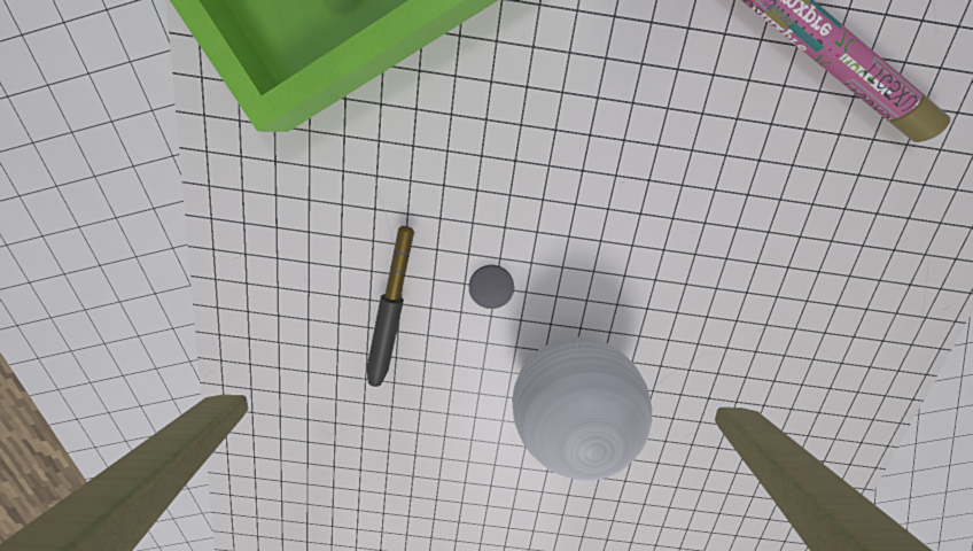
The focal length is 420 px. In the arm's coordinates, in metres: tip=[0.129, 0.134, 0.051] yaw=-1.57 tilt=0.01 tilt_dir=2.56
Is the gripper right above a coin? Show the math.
Coin: at (491, 286)
Where the gripper would land: (487, 269)
Offset right in the picture: about 0.002 m
Offset up in the picture: about -0.007 m
Picture right, in the arm's axes = (cos(yaw), sin(yaw)) = (cos(-1.57), sin(-1.57)) = (0.001, -1.000)
Picture up, in the arm's axes = (-sin(yaw), cos(yaw)) = (1.000, 0.001)
Move = offset right * picture right + offset up * picture up = 0.002 * (0.001, -1.000) + (-0.007) * (1.000, 0.001) = (-0.007, -0.002) m
Target = tip + move = (0.129, 0.134) + (-0.007, -0.002) = (0.122, 0.132) m
Length of the move = sqrt((-0.007)^2 + (-0.002)^2) = 0.007 m
Lined up (within 0.02 m)? 0.007 < 0.02, so yes
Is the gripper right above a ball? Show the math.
Ball: at (582, 409)
Where the gripper would land: (487, 269)
Offset right in the picture: about 0.032 m
Offset up in the picture: about -0.032 m
Picture right, in the arm's axes = (cos(yaw), sin(yaw)) = (cos(-1.57), sin(-1.57)) = (0.001, -1.000)
Picture up, in the arm's axes = (-sin(yaw), cos(yaw)) = (1.000, 0.001)
Move = offset right * picture right + offset up * picture up = 0.032 * (0.001, -1.000) + (-0.032) * (1.000, 0.001) = (-0.032, -0.032) m
Target = tip + move = (0.129, 0.134) + (-0.032, -0.032) = (0.097, 0.102) m
Length of the move = sqrt((-0.032)^2 + (-0.032)^2) = 0.045 m
Lined up (within 0.02 m)? 0.045 >= 0.02, so no
